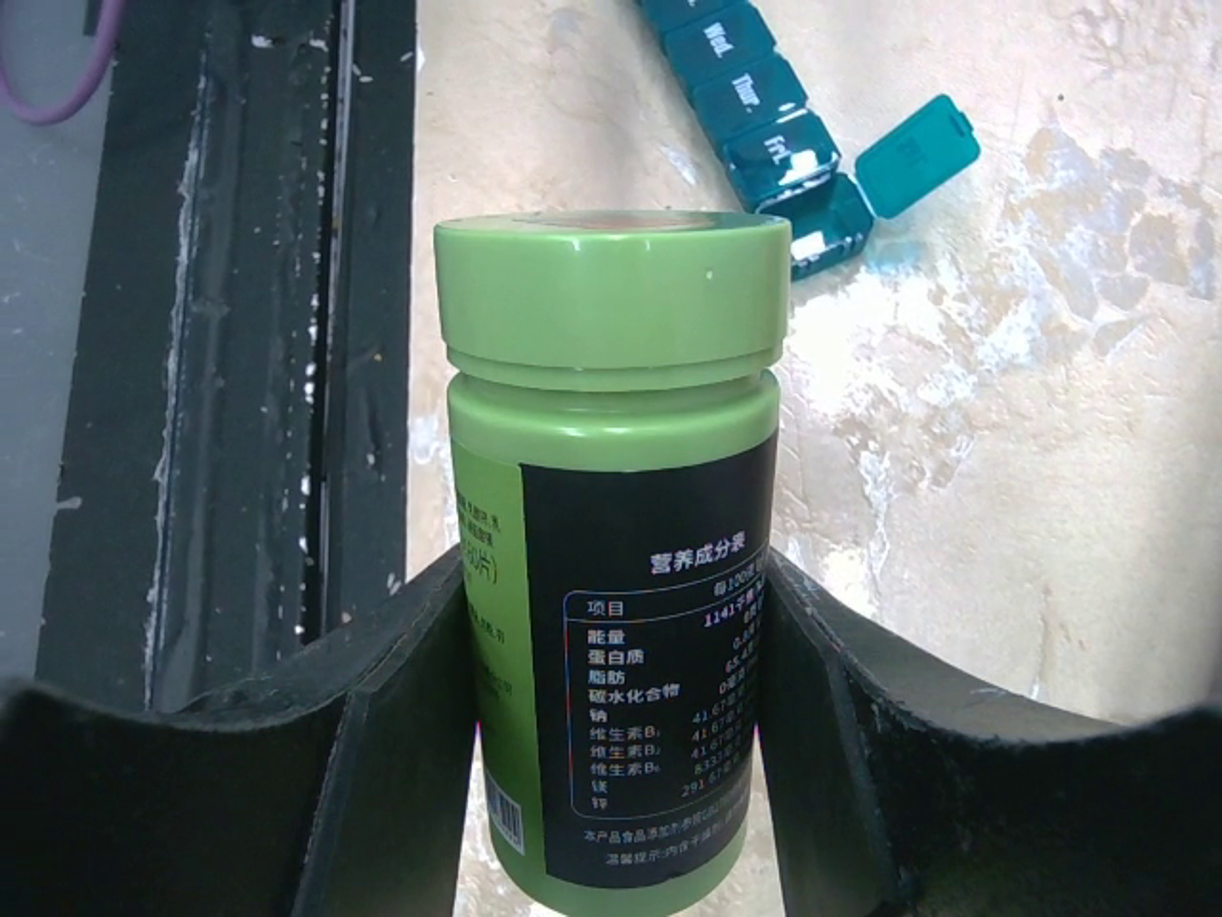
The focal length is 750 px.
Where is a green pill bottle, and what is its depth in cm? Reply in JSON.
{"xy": [613, 339], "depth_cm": 8.7}
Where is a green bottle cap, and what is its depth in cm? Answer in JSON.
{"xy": [613, 300], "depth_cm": 8.5}
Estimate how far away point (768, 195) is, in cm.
28.2
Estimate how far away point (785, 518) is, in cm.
27.9
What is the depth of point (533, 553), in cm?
9.9
